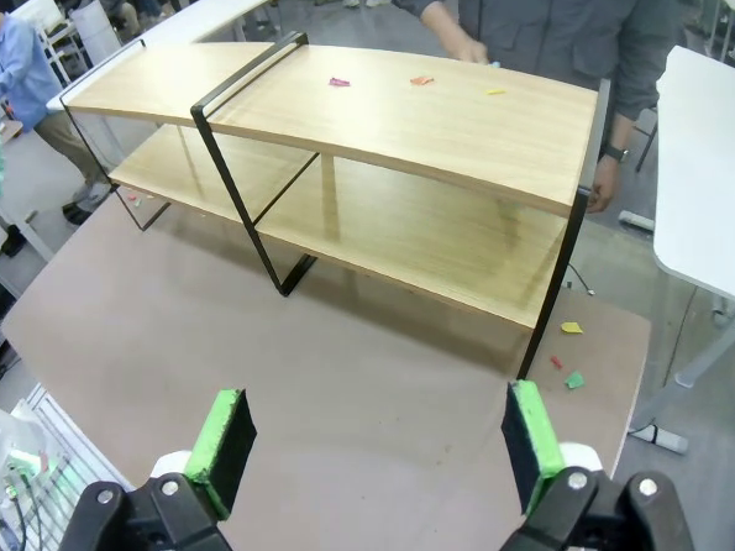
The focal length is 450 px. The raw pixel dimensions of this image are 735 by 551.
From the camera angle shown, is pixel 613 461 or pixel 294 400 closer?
pixel 613 461

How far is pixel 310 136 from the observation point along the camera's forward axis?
41.0 centimetres

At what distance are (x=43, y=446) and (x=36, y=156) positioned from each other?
375.1 cm

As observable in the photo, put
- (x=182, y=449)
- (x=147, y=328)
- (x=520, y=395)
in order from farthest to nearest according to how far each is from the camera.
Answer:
(x=147, y=328)
(x=182, y=449)
(x=520, y=395)

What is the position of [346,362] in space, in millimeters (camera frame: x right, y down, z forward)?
(-30, 127, 639)

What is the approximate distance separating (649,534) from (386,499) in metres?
0.509

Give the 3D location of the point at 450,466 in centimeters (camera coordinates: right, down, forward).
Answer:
(10.7, 24.3, 52.6)

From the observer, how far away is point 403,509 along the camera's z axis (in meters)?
0.500

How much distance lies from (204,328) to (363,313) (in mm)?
271

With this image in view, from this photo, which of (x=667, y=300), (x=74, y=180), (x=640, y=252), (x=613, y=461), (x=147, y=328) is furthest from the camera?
(x=74, y=180)

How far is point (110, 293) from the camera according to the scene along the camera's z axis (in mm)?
792

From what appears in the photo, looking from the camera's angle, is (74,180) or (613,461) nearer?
(613,461)

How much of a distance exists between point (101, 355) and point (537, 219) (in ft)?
2.475

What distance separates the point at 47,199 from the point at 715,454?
13.323ft

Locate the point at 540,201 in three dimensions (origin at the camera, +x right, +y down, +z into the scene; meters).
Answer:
(0.137, -0.058, 0.331)

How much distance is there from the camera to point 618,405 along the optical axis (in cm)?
53.0

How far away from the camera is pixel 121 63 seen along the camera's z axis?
2.208 feet

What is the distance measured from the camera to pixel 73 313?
0.774 m

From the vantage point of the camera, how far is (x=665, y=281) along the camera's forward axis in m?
1.479

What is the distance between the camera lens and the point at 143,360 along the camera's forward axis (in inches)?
27.00

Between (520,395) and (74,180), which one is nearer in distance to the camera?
(520,395)

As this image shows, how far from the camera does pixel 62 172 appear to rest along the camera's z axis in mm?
2871
